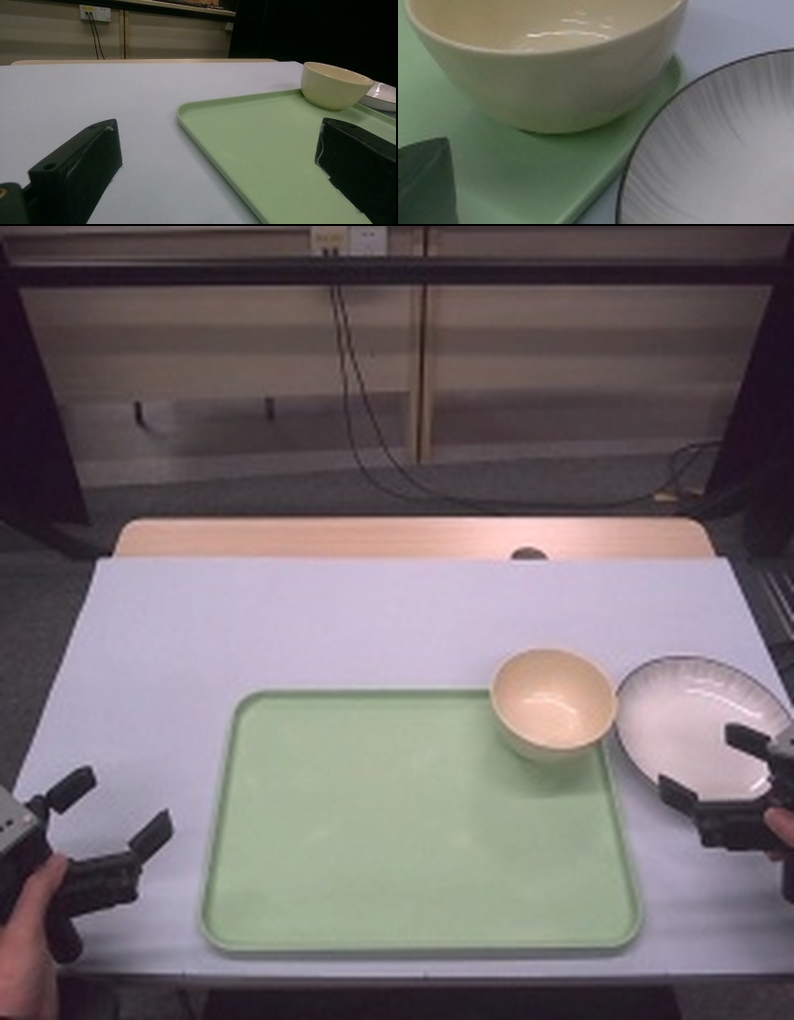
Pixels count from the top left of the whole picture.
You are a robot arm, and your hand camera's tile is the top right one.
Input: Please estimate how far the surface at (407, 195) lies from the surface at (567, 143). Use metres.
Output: 0.143 m
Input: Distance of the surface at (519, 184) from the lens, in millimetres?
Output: 199 mm
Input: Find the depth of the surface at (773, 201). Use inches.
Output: 7.2 in
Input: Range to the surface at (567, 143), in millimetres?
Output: 215 mm
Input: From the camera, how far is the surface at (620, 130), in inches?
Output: 8.6 in
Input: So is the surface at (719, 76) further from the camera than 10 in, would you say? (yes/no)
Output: no
